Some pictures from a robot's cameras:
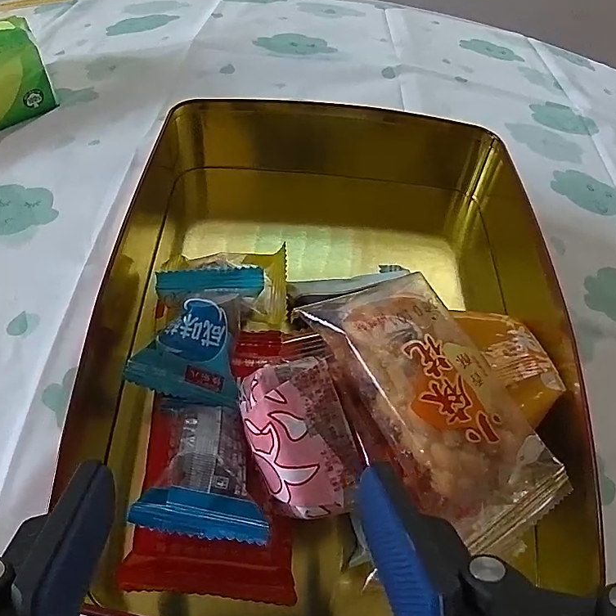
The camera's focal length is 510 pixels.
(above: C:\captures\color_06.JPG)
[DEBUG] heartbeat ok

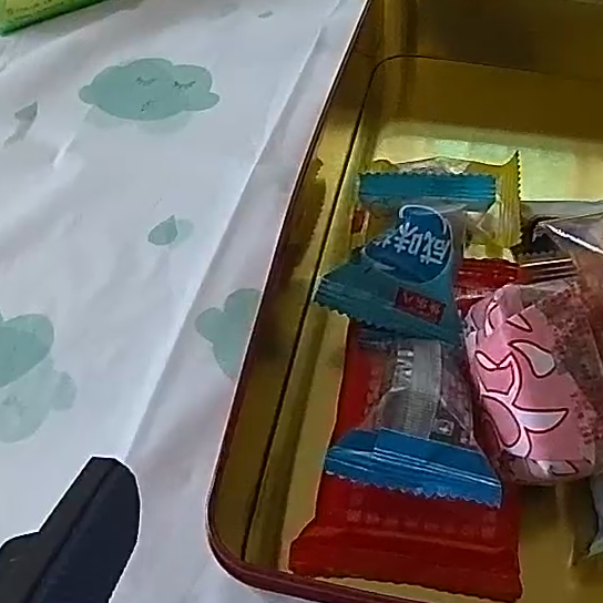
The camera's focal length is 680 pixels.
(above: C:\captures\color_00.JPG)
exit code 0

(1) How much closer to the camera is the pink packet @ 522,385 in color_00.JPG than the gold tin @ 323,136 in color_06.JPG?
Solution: 8.9 centimeters
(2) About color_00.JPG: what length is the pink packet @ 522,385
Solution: 5.1 centimeters
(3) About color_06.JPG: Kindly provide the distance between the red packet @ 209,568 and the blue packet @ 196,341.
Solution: 8.0 centimeters
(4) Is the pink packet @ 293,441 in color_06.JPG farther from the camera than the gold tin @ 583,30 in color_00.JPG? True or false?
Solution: false
